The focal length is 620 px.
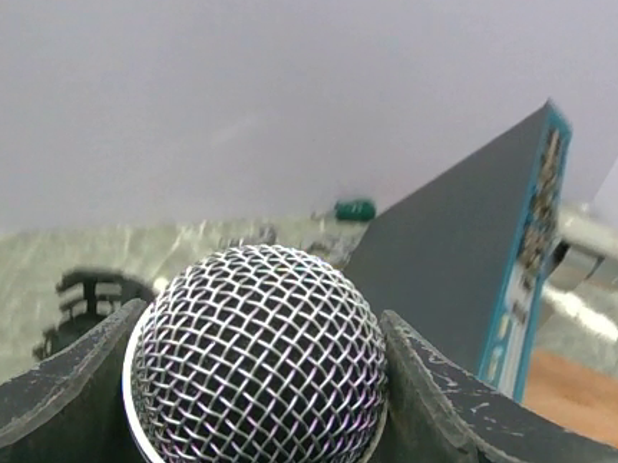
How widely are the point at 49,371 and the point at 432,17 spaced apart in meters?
0.756

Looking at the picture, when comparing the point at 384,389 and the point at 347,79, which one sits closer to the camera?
the point at 384,389

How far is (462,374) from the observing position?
10.1 centimetres

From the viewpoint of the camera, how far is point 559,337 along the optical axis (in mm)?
834

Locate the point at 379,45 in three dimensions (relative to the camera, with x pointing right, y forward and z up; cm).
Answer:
(8.7, 77.4, 23.1)

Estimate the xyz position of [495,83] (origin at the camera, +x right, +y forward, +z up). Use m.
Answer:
(0.258, 0.867, 0.204)

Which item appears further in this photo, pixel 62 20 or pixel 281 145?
pixel 281 145

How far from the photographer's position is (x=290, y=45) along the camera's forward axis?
29.10 inches

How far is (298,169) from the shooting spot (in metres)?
0.869

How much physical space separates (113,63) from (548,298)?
1.695ft

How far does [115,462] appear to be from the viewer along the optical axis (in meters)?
0.108

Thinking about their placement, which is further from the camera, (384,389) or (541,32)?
(541,32)

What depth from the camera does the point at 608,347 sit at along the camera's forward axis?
0.836 metres

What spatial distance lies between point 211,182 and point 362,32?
276 mm

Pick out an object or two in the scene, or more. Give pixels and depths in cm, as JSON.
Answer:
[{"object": "microphone", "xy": [255, 379], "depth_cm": 10.2}]

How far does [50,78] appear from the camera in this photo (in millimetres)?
679

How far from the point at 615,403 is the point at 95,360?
2.566 ft

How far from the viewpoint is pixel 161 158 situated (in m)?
0.790
